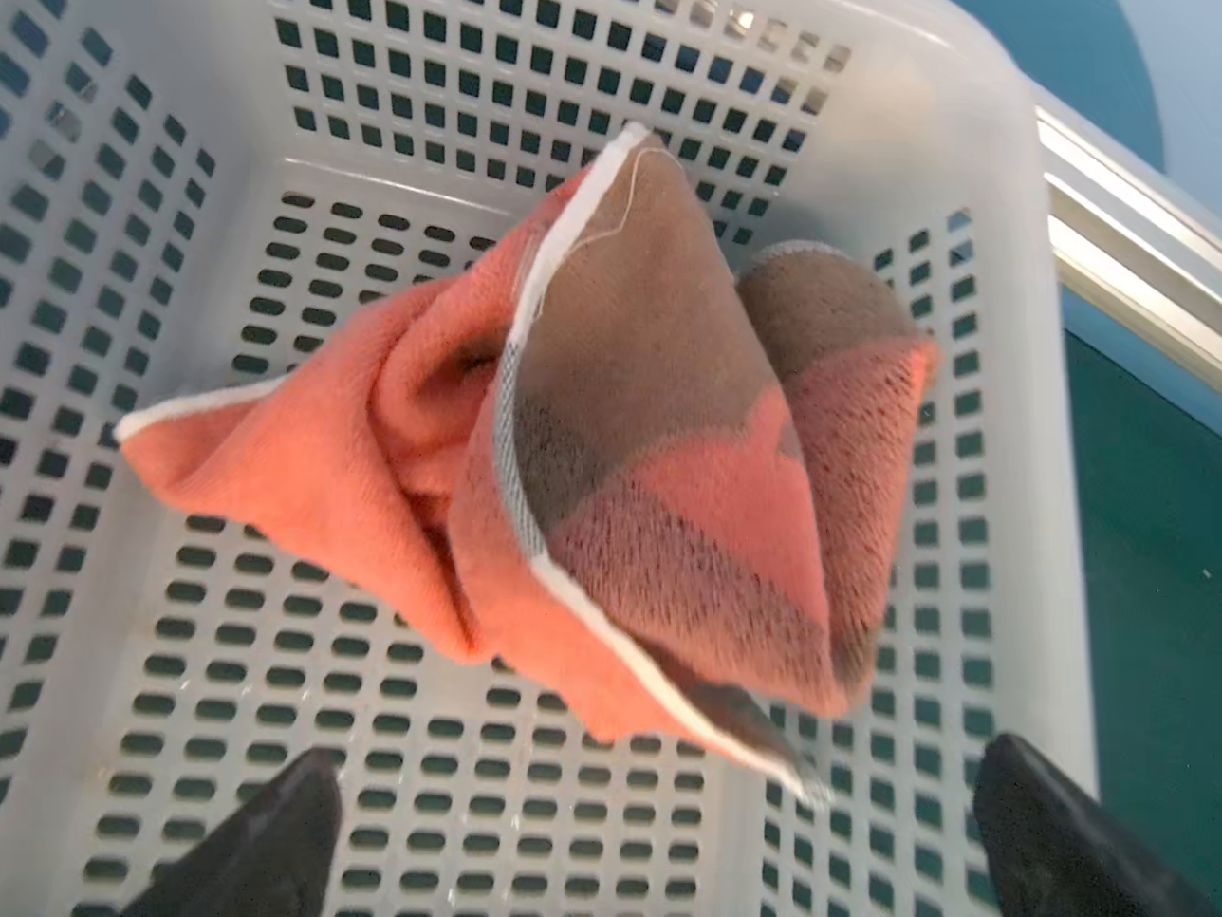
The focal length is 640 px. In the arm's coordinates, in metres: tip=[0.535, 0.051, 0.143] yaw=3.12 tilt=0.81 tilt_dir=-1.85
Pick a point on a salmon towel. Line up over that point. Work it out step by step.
Salmon towel: pixel (585, 448)
Going straight down, the gripper lands at: (573, 687)
Gap right in the image ≈ -0.002 m
Gap up in the image ≈ 0.052 m
Image right, in the arm's axes = (cos(yaw), sin(yaw)) = (cos(3.12), sin(3.12)) = (-1.000, 0.022)
Image up, in the arm's axes = (-sin(yaw), cos(yaw)) = (-0.022, -1.000)
Move = gap right × image right + gap up × image up = -0.002 × (-1.000, 0.022) + 0.052 × (-0.022, -1.000) = (0.001, -0.052) m
Target = tip + move = (0.535, 0.051) + (0.001, -0.052) = (0.536, -0.001) m
Length of the move = √(0.001² + (-0.052)²) = 0.052 m
Lined up to begin with (within 0.02 m)? 0.052 ≥ 0.02, so no
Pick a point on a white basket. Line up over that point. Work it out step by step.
White basket: pixel (99, 175)
Going straight down, the gripper lands at: (573, 687)
Gap right in the image ≈ -0.126 m
Gap up in the image ≈ 0.117 m
Image right, in the arm's axes = (cos(yaw), sin(yaw)) = (cos(3.12), sin(3.12)) = (-1.000, 0.022)
Image up, in the arm's axes = (-sin(yaw), cos(yaw)) = (-0.022, -1.000)
Move = gap right × image right + gap up × image up = -0.126 × (-1.000, 0.022) + 0.117 × (-0.022, -1.000) = (0.123, -0.120) m
Target = tip + move = (0.535, 0.051) + (0.123, -0.120) = (0.658, -0.069) m
Length of the move = √(0.123² + (-0.120)²) = 0.172 m
Lined up to begin with (within 0.02 m)? 0.172 ≥ 0.02, so no
